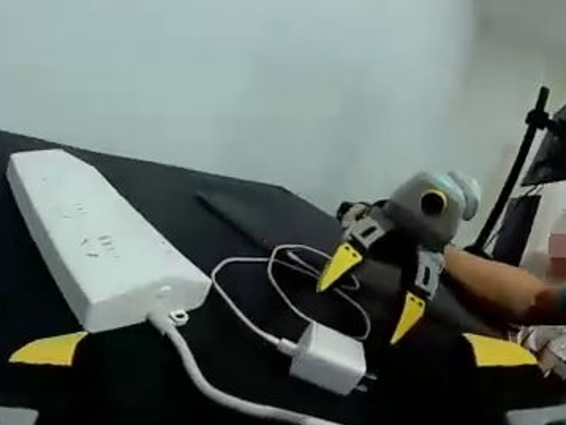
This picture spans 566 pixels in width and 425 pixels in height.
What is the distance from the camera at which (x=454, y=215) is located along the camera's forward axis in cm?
28.9

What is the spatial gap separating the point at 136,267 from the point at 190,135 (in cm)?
47.2

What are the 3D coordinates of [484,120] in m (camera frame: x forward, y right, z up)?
(2.116, 1.534, 0.668)

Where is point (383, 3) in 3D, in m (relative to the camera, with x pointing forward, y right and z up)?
(0.893, 0.334, 0.672)

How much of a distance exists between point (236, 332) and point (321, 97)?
0.791 m

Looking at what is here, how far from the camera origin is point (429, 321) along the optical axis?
0.457m

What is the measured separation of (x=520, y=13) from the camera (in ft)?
5.428

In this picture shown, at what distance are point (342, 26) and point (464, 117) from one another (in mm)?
1898

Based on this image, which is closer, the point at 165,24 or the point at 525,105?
the point at 165,24

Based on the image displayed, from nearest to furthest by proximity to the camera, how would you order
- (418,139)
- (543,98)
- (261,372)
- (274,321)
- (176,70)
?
(261,372) → (274,321) → (176,70) → (543,98) → (418,139)

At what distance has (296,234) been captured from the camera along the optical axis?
0.576m

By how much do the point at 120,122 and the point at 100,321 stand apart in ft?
1.363

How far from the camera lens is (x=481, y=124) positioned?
7.001 ft

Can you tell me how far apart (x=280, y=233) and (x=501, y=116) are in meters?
2.342

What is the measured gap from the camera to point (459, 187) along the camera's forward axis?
12.05 inches

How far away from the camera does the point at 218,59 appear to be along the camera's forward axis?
22.28 inches

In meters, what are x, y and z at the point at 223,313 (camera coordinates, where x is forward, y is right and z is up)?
(0.252, -0.046, -0.080)

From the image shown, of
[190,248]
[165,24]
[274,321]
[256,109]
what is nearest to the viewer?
[274,321]

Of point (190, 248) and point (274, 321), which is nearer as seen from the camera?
point (274, 321)

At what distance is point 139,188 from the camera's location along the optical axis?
416mm

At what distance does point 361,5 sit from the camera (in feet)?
2.668

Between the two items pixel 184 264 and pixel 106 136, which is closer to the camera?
pixel 184 264

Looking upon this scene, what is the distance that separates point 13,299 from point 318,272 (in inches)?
14.59
